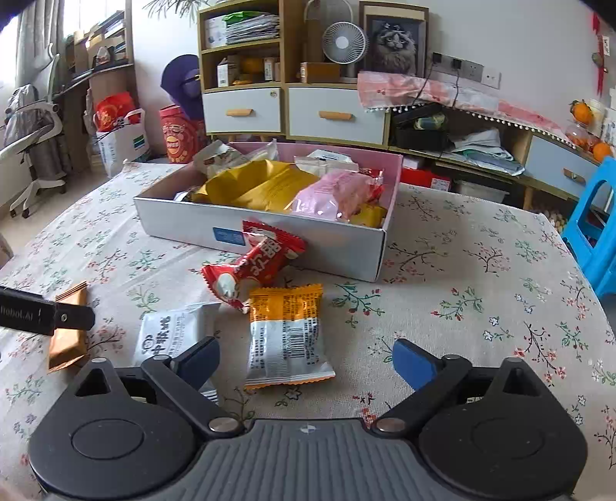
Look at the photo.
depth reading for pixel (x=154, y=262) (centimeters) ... 24.7
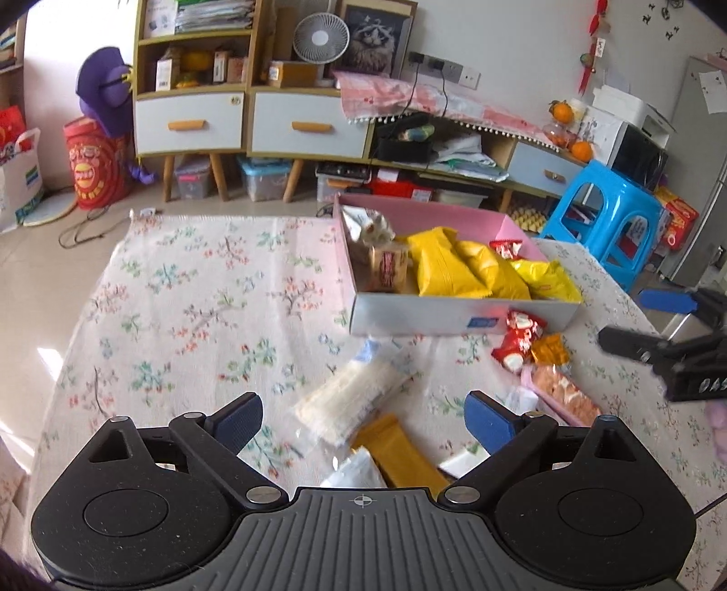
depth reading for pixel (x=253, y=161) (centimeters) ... 104.0
